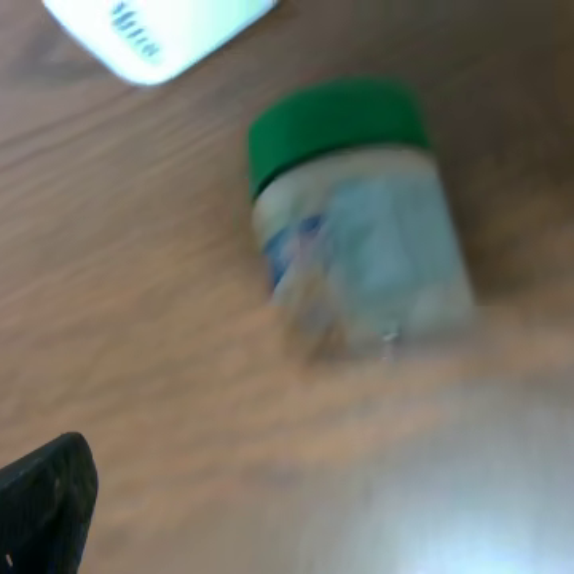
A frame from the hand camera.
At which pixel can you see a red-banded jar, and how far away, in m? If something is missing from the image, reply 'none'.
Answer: none
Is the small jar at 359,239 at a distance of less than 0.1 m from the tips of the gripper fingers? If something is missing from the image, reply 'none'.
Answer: yes
